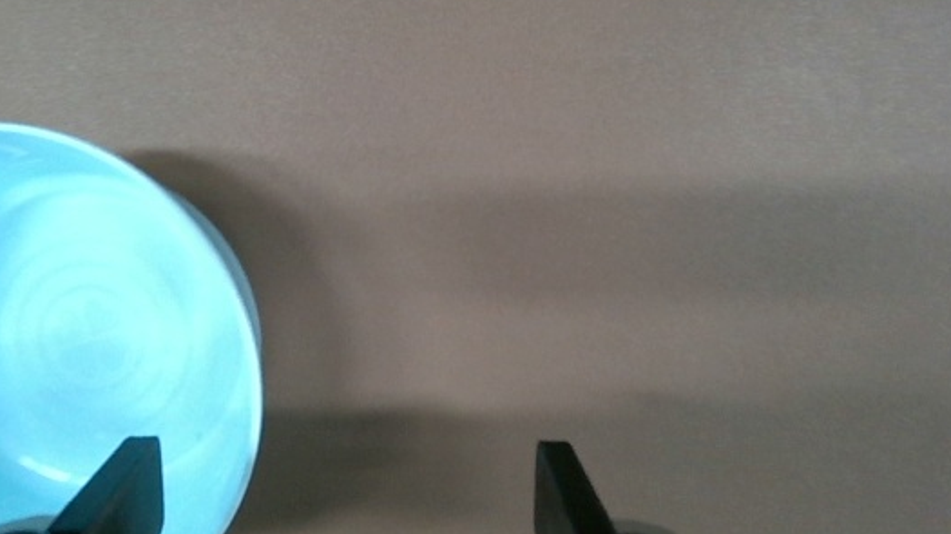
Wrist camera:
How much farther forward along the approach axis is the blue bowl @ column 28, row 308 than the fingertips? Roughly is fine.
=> 4 cm
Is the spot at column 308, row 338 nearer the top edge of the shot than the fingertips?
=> yes
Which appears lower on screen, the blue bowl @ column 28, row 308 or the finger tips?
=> the finger tips
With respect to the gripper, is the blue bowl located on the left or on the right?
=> left
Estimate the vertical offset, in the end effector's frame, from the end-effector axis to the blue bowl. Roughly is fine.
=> up: 3 cm
